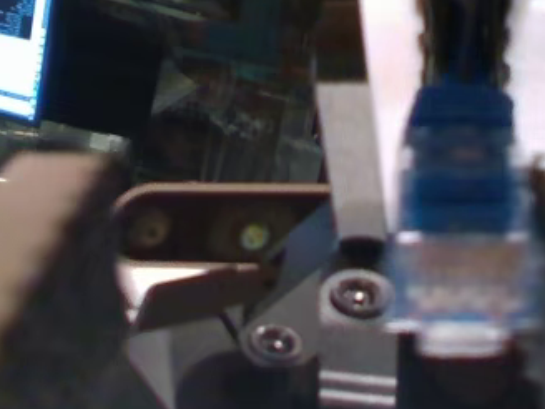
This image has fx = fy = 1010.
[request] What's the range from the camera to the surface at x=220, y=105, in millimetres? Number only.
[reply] 2873
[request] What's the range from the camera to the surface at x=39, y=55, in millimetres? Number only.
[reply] 1956
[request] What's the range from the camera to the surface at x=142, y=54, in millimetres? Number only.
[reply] 2811
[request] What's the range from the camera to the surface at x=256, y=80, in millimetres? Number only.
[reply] 2862
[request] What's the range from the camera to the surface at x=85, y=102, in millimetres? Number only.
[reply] 2782
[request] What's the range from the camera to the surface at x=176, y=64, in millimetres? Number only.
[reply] 2834
